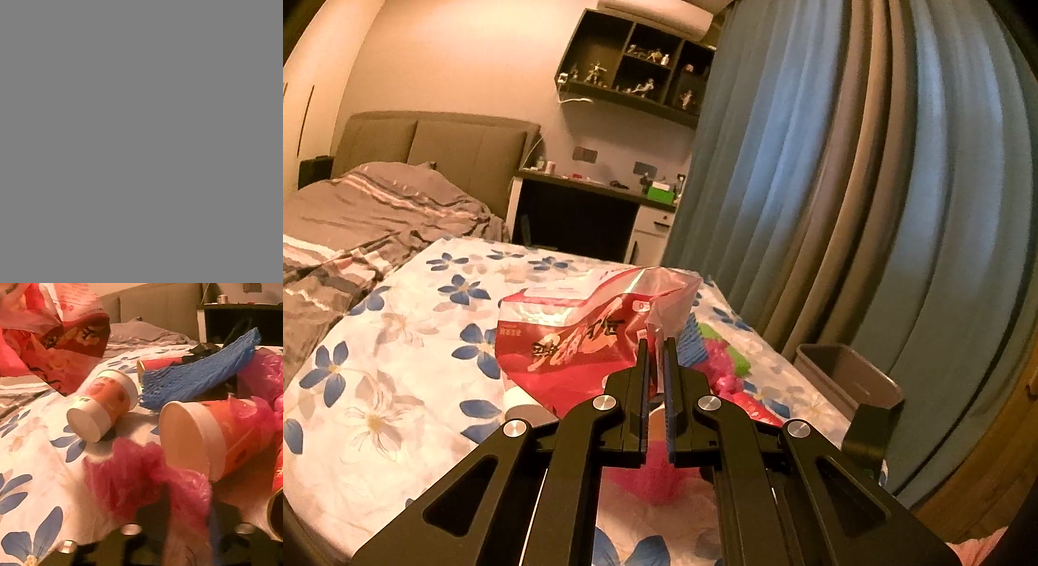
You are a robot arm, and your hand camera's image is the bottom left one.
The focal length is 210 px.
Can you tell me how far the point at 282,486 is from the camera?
89mm

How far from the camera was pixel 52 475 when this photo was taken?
22.6 cm

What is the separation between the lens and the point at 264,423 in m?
0.128

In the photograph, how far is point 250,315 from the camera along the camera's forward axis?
1298 mm

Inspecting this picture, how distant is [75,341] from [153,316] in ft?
6.343

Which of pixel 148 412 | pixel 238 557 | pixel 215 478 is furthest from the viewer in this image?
pixel 148 412

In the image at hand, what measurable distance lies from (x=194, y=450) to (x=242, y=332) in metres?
0.195

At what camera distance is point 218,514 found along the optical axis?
8.1 centimetres

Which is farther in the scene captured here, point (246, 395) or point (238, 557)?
point (246, 395)

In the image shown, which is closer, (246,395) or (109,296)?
(246,395)

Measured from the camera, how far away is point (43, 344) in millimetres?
137

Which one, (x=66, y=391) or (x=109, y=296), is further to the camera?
(x=109, y=296)

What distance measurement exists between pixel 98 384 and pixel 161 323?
1775mm

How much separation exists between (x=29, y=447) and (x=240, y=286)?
6.754 ft

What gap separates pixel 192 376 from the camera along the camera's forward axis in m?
0.234

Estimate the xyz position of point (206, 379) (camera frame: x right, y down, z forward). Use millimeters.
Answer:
(63, -46, 201)

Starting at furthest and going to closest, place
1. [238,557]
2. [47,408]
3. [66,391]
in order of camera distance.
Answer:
[47,408]
[66,391]
[238,557]

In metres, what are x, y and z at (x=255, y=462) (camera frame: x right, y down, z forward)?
(0.101, 0.034, 0.171)

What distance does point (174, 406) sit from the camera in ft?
0.500

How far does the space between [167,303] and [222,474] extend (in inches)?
76.96

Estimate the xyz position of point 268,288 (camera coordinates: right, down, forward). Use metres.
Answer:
(1.048, -1.262, 1.382)

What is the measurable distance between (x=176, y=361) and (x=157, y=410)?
9.0 centimetres

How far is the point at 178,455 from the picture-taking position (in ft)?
0.529
